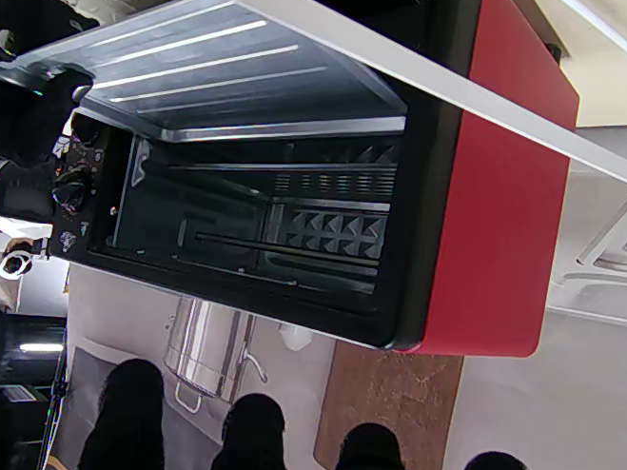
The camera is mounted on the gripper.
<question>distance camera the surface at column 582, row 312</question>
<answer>46.5 centimetres</answer>
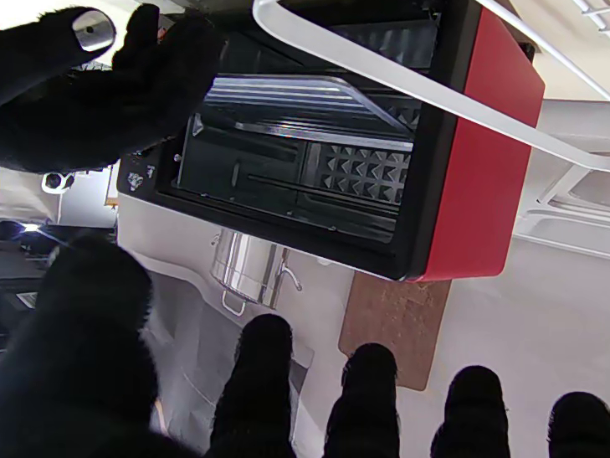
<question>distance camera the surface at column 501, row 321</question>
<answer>52.5 centimetres</answer>
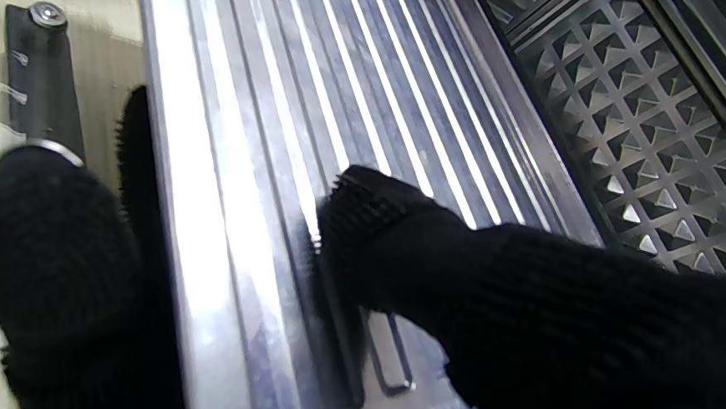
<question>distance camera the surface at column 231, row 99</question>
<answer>11.3 centimetres</answer>
